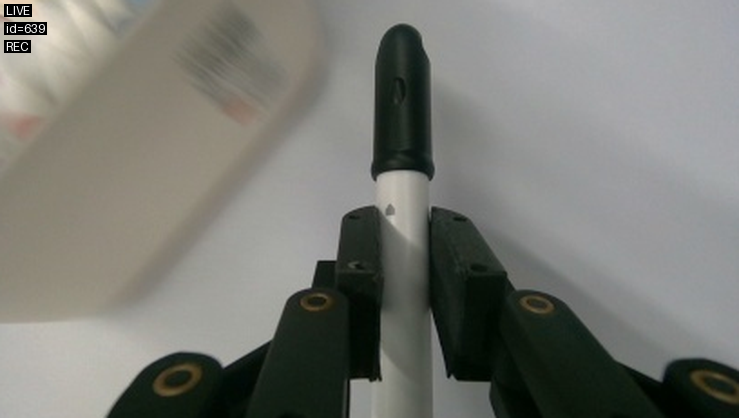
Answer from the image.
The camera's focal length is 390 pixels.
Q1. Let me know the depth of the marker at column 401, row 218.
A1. about 9.6 centimetres

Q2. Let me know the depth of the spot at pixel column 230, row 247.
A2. about 14.7 centimetres

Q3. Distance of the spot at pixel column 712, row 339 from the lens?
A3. about 11.4 centimetres

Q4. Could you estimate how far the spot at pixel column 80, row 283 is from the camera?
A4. about 13.1 centimetres

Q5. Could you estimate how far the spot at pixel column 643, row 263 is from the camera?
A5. about 12.3 centimetres

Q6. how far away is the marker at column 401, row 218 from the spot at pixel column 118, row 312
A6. about 12.3 centimetres

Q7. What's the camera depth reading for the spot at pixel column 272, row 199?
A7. about 14.8 centimetres

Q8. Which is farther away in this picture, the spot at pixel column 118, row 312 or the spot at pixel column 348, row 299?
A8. the spot at pixel column 118, row 312

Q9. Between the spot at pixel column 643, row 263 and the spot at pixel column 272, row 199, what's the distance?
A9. about 12.6 centimetres

